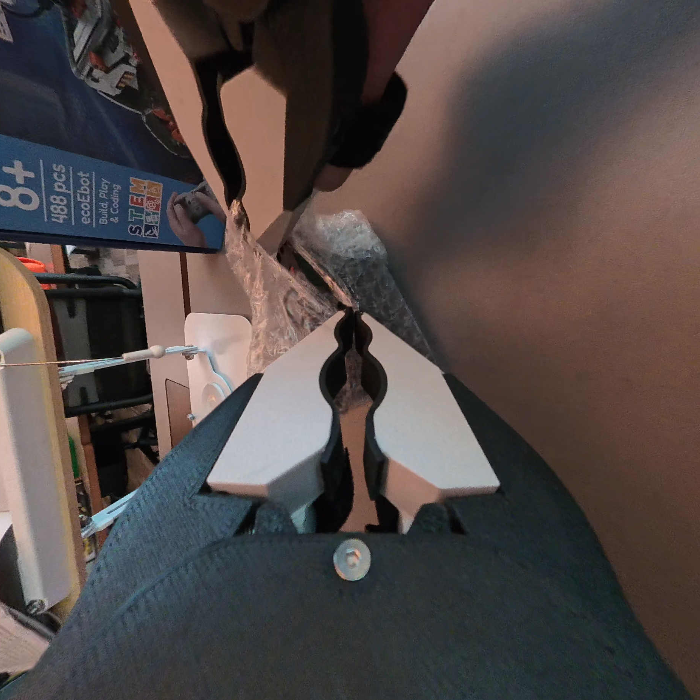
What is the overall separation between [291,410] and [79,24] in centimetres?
27.9

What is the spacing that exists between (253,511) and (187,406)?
0.456 metres

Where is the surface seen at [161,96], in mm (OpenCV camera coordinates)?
(-71, -96, 115)

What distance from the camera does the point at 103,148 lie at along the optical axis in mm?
224

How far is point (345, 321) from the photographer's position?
12.5 centimetres

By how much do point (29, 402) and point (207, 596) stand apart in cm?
26.1

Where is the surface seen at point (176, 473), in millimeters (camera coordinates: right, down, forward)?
(-38, 27, 67)

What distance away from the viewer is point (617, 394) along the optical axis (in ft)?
0.451

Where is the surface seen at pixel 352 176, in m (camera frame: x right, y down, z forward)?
(0.002, -0.124, 0.216)

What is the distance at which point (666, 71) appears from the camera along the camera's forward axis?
0.115 m

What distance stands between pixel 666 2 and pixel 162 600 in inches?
9.24

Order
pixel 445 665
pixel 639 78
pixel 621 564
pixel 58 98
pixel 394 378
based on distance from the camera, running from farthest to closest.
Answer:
pixel 58 98
pixel 621 564
pixel 639 78
pixel 394 378
pixel 445 665

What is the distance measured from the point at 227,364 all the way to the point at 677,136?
37.5 cm

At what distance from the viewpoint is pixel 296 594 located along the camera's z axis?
46 mm

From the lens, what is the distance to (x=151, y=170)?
0.825ft

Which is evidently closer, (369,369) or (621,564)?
(369,369)

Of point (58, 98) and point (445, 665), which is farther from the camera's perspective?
point (58, 98)

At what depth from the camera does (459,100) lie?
0.537 ft

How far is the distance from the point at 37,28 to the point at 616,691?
13.35 inches

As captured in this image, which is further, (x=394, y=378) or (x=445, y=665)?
(x=394, y=378)

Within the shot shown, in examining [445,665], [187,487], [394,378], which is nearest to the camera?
[445,665]

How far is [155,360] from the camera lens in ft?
1.687

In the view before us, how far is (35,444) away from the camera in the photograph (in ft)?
0.720
